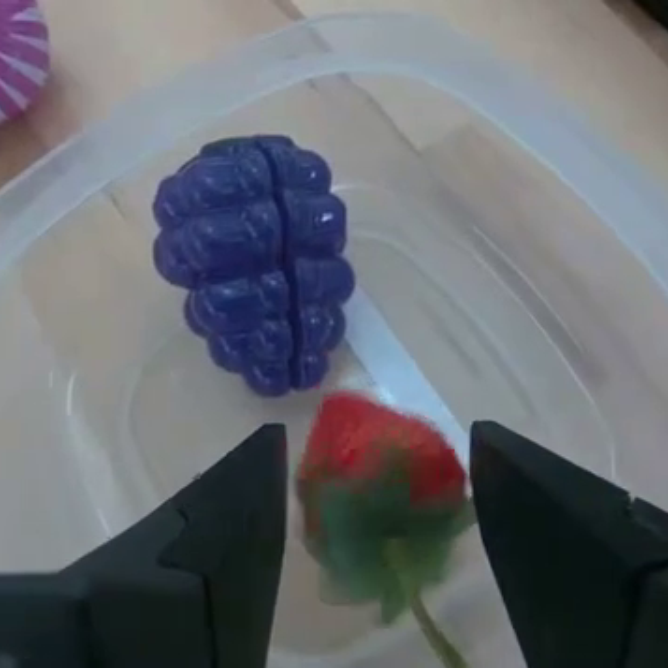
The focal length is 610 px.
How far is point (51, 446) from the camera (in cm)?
17.7
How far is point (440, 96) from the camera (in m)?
0.204
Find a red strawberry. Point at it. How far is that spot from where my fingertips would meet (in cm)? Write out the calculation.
Where the fingertips would meet: at (381, 444), depth ≈ 10.9 cm
Red strawberry: at (365, 491), depth ≈ 10.0 cm
Ahead = object depth - fingertip depth = 10.0 - 10.9 = -0.9 cm
Right of the fingertips ≈ -0.3 cm
Down from the fingertips ≈ 0.6 cm
Straight-line distance = √(ahead² + right² + down²) = √((-0.9)² + (-0.3)² + 0.6²) = 1.1 cm
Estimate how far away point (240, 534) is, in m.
0.071
